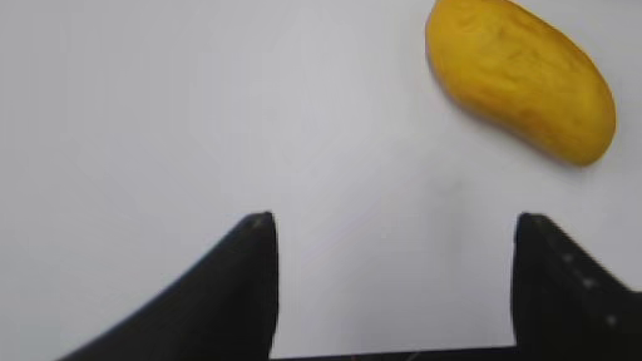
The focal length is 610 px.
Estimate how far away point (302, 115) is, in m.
0.378
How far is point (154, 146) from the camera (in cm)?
37.5
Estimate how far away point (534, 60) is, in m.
0.331
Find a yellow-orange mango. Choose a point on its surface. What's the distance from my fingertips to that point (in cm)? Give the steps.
Where the fingertips would meet: pixel (396, 261), depth ≈ 12.0 cm
Yellow-orange mango: pixel (522, 77), depth ≈ 33.0 cm
Ahead = object depth − fingertip depth = 33.0 − 12.0 = 21.0 cm
Right of the fingertips ≈ 7.1 cm
Down from the fingertips ≈ -4.2 cm
Total distance = √(ahead² + right² + down²) = √(21.0² + 7.1² + (-4.2)²) = 22.6 cm
